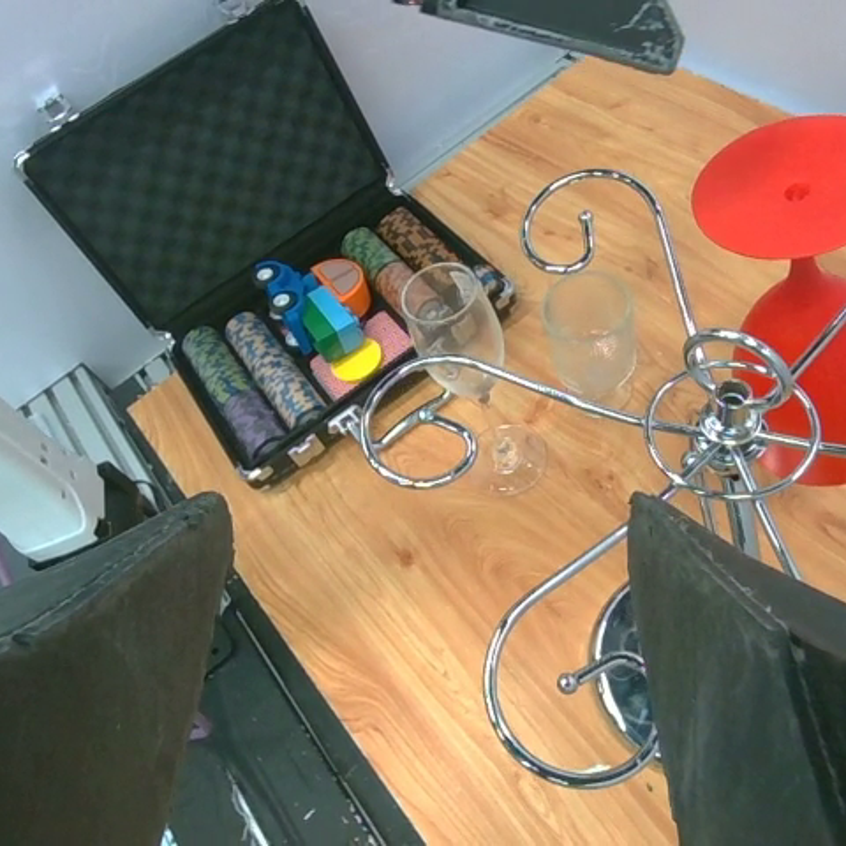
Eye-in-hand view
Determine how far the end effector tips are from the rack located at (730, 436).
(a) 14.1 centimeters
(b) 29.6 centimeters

a

